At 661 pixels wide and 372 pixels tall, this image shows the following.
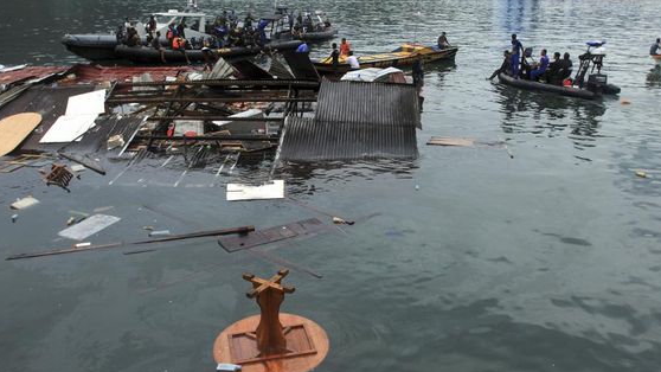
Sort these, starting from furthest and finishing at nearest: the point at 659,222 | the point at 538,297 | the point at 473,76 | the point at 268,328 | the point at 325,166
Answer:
the point at 473,76 > the point at 325,166 > the point at 659,222 > the point at 538,297 > the point at 268,328

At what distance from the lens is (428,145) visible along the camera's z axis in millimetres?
18419

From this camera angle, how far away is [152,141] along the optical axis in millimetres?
17063

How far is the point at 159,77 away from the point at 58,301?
634 inches

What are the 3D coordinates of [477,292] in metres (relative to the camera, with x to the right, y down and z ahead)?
(2.61, 1.88, 10.11)

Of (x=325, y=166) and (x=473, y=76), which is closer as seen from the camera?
(x=325, y=166)

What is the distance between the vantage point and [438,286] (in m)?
10.3

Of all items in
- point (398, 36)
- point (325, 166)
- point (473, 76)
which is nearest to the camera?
point (325, 166)

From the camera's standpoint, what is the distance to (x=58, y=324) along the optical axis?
9168mm

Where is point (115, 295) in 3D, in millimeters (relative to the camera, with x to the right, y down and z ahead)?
(-3686, 1878, 9924)

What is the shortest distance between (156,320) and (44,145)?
410 inches

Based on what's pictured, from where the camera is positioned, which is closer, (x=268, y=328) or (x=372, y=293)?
(x=268, y=328)

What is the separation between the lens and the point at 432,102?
25647 mm

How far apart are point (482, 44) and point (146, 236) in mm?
41622

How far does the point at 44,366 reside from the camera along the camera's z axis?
27.1 feet

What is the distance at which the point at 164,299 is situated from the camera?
9829 millimetres

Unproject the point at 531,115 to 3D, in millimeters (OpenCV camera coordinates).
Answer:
(8064, -2832, 22762)

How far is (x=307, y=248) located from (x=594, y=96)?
18.5m

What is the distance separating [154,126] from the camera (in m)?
18.8

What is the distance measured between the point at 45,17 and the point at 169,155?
216 ft

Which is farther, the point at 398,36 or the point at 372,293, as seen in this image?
the point at 398,36

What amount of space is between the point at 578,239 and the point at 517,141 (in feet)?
25.5

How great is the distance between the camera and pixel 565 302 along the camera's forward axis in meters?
9.83
